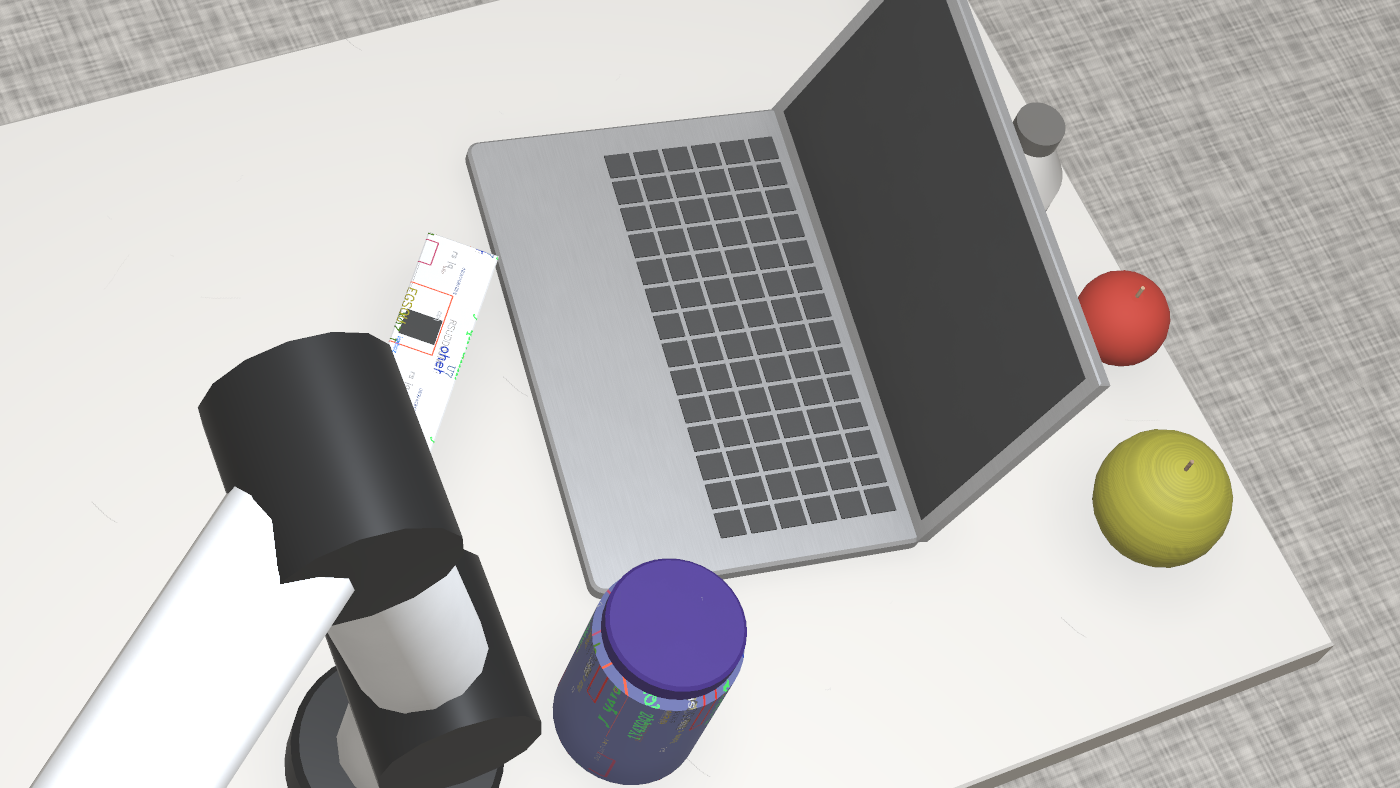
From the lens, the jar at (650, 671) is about 164 centimetres away.
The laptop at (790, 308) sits 191 centimetres from the camera.
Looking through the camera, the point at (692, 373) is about 187 centimetres away.
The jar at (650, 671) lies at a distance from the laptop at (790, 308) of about 34 centimetres.
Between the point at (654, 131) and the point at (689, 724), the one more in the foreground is the point at (689, 724).
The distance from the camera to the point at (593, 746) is 171 centimetres.
